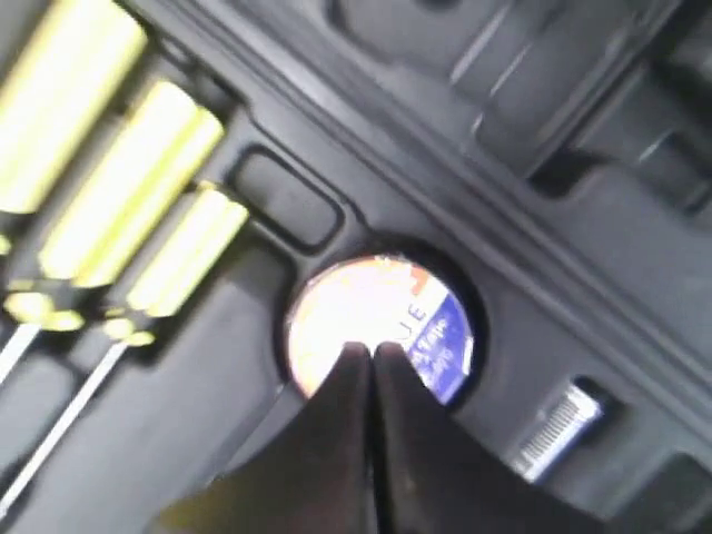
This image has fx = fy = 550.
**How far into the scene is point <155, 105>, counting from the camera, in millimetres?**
145mm

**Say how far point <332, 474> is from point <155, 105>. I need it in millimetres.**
113mm

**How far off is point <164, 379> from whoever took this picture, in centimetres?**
16.0cm

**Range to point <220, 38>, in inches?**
5.3in

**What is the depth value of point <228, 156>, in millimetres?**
152mm

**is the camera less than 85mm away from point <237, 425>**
no

